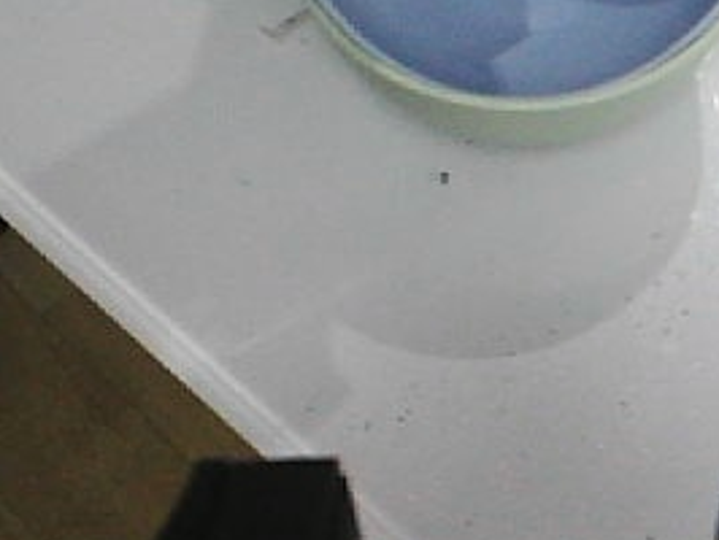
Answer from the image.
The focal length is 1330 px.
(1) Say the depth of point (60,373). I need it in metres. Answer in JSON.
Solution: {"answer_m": 1.163}
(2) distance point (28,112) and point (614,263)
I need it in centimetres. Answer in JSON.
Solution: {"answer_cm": 18.3}
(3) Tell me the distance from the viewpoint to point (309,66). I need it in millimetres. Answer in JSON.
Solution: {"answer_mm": 413}
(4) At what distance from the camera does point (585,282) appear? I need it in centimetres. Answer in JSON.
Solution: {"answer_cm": 37.3}
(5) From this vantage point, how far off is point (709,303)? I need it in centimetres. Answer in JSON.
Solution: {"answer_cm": 36.6}
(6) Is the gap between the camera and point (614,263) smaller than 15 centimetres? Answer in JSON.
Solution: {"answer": false}
